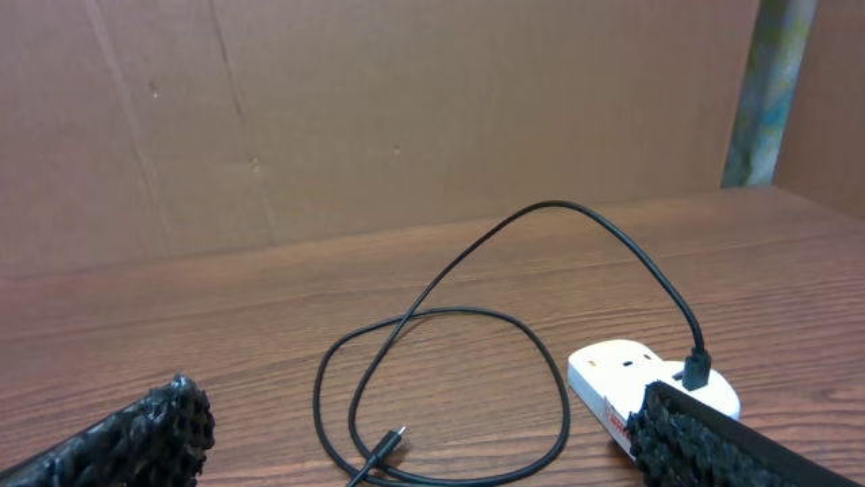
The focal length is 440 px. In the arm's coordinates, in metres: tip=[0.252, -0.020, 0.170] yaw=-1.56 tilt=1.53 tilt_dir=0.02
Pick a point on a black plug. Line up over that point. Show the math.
Black plug: pixel (698, 363)
Going straight down, the gripper lands: below the image
Offset right in the image ≈ 0.134 m
Offset up in the image ≈ 0.114 m
Image right, in the arm's axes = (cos(yaw), sin(yaw)) = (cos(-1.56), sin(-1.56)) = (0.011, -1.000)
Image up, in the arm's axes = (-sin(yaw), cos(yaw)) = (1.000, 0.011)
Move = offset right * image right + offset up * image up = 0.134 * (0.011, -1.000) + 0.114 * (1.000, 0.011) = (0.115, -0.133) m
Goal = tip + move = (0.252, -0.020) + (0.115, -0.133) = (0.367, -0.153) m
Length of the move = sqrt(0.115^2 + (-0.133)^2) = 0.176 m
Already lined up (within 0.02 m)? 0.176 >= 0.02, so no
